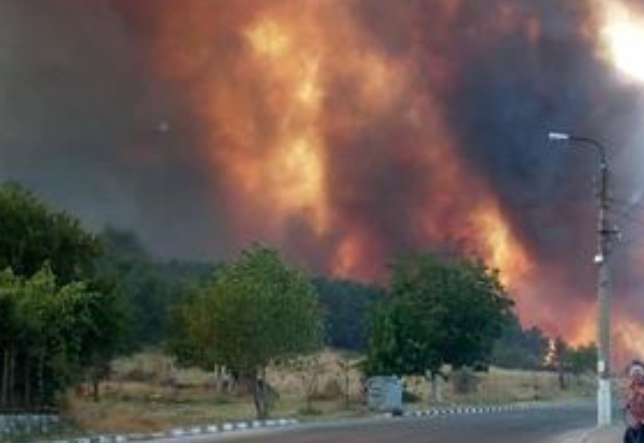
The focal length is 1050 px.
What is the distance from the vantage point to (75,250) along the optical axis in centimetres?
3047

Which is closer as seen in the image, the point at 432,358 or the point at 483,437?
the point at 483,437

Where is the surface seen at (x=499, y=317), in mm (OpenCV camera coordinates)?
(11027, 5943, 64187)

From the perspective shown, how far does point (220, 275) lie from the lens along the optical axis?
4434 cm

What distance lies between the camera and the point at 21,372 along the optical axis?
25665 millimetres

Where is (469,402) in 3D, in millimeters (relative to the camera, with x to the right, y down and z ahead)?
(8897, 10893, 62409)

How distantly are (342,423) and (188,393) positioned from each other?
940 inches

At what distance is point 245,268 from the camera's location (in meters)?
45.5

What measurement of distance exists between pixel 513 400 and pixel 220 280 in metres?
31.2

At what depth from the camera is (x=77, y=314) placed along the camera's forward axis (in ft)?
93.6

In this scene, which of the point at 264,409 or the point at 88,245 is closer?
the point at 88,245

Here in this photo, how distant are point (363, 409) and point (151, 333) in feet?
89.6

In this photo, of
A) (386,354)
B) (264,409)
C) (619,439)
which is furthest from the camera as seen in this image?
(386,354)

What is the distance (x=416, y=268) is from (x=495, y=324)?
5.98 m

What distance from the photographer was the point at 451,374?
69.0m

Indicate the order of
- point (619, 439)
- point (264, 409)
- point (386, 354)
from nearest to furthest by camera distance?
point (619, 439) → point (264, 409) → point (386, 354)

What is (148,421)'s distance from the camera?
31950 millimetres

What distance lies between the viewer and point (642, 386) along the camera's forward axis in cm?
1612

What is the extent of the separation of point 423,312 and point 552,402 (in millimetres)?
13428

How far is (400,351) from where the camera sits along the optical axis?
5998 centimetres

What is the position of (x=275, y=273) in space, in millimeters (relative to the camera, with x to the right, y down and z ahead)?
(-1954, 2255, 45716)

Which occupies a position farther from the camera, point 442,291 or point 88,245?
point 442,291

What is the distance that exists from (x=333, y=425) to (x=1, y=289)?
14.8 meters
